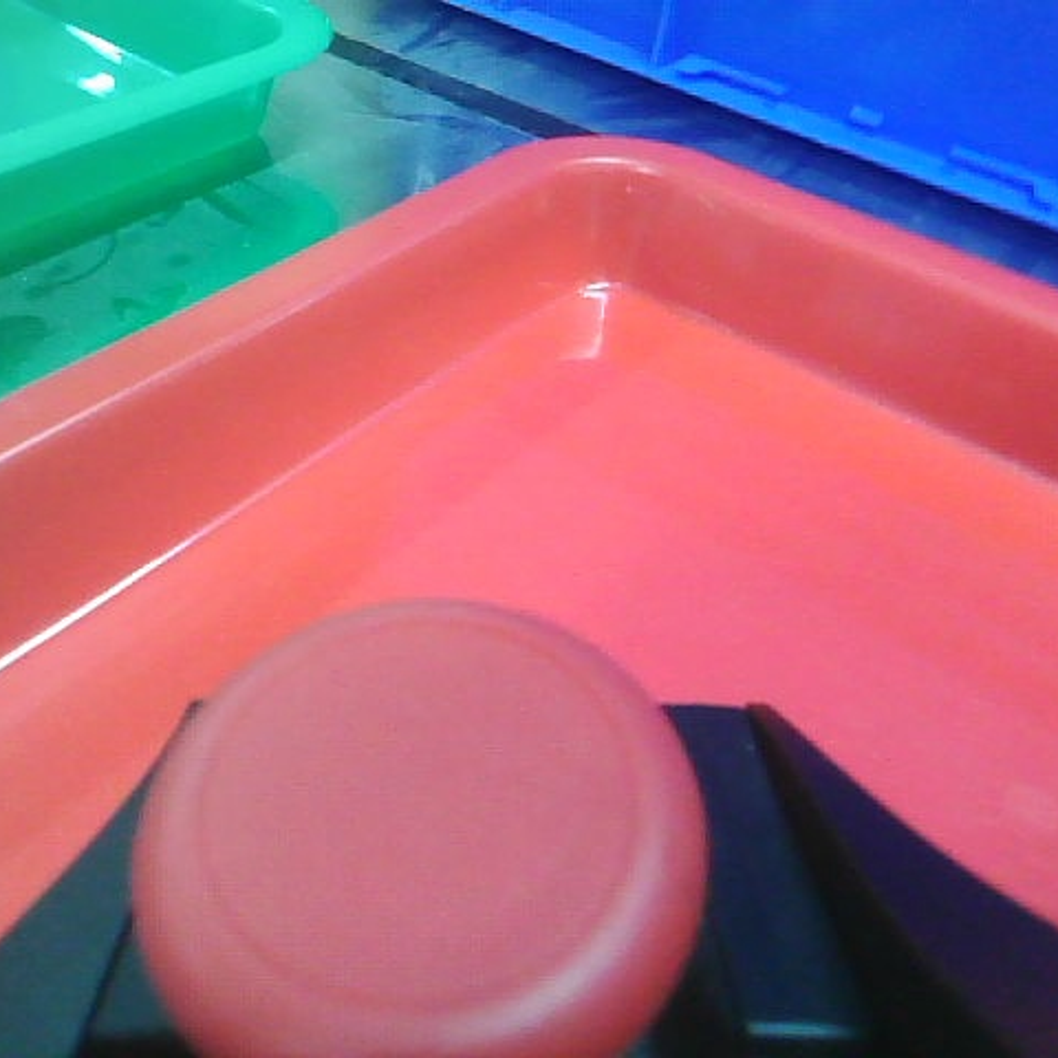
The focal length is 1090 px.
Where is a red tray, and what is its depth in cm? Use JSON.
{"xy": [772, 505], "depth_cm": 21.7}
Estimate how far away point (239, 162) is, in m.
0.310
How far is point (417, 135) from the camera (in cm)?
33.3
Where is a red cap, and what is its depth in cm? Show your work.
Position in the image: (422, 827)
Opposite edges: (139, 829), (706, 829)
Size in the image = 706 − 139 = 567 px
Real size ≈ 3.7 cm
Distance = focal length × real size / size in the image = 1090 × 3.7 / 567 = 7.1 cm
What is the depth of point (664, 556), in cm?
20.5
